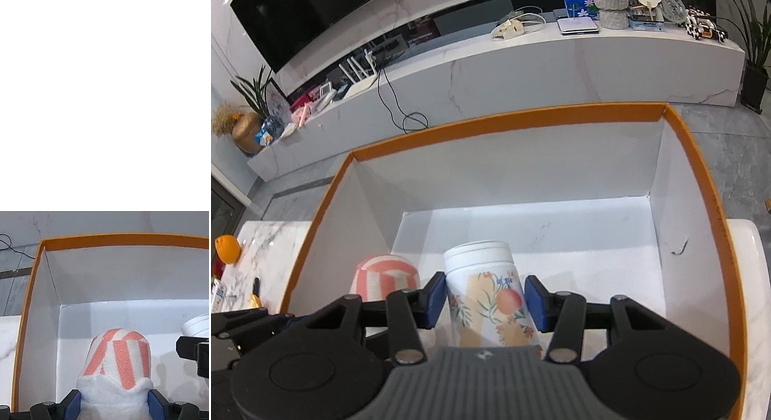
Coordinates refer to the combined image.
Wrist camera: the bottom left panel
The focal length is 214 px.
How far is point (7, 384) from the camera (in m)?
0.243
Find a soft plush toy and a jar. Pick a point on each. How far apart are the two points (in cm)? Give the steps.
Soft plush toy: pixel (117, 378), depth ≈ 14.0 cm
Jar: pixel (200, 328), depth ≈ 16.6 cm
Gap in the image plane ≈ 7.7 cm
Depth gap = 16.6 - 14.0 = 2.6 cm
Straight-line distance = sqrt(gap in the image plane^2 + depth gap^2) = sqrt(7.7^2 + 2.6^2) = 8.1 cm
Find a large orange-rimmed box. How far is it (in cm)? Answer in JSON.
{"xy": [152, 239], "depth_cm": 21.1}
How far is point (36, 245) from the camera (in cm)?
101.7
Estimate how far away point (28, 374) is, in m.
0.151
